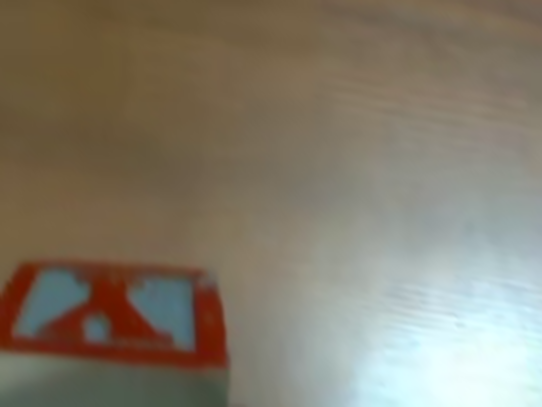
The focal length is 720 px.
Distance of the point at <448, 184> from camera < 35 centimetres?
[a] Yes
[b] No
a
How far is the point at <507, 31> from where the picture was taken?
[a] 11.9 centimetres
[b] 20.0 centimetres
b
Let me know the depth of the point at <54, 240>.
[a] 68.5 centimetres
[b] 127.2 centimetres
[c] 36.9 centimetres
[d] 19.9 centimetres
d
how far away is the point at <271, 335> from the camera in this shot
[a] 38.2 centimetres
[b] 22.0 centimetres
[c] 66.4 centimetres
b
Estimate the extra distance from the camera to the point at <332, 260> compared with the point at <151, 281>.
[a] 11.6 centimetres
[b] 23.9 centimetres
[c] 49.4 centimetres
a
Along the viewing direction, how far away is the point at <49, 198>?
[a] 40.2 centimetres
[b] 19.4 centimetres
b
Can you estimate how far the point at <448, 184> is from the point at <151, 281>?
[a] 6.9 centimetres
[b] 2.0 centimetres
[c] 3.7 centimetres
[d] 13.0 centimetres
d
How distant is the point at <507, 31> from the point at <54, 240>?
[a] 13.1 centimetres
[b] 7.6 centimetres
a
